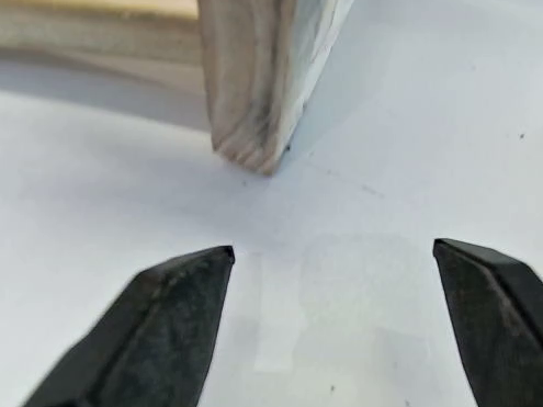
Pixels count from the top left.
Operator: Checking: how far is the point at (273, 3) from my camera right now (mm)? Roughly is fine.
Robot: 98 millimetres
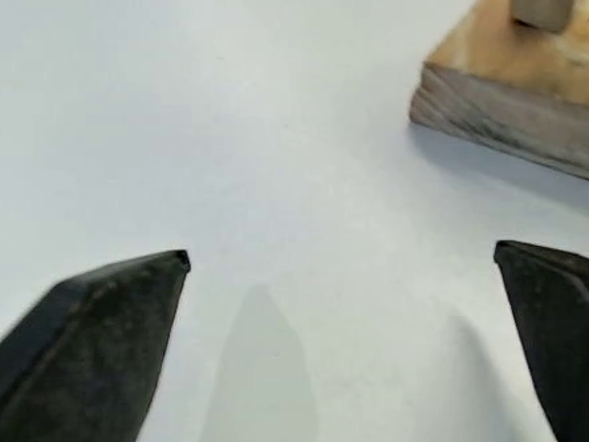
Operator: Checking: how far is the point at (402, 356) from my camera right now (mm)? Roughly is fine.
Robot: 106 millimetres
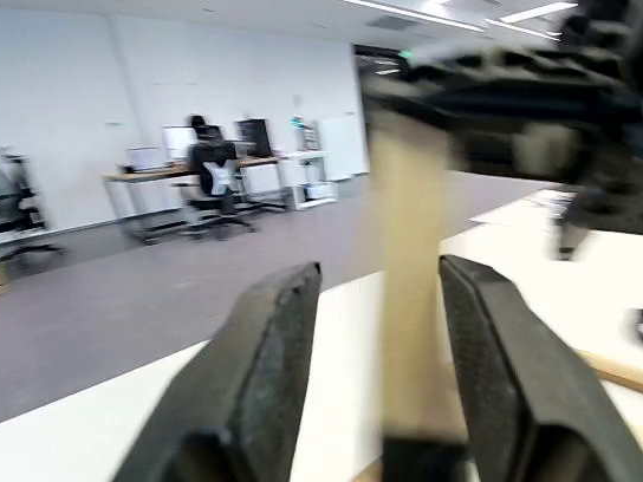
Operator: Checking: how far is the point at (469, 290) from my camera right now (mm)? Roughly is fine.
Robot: 70 millimetres
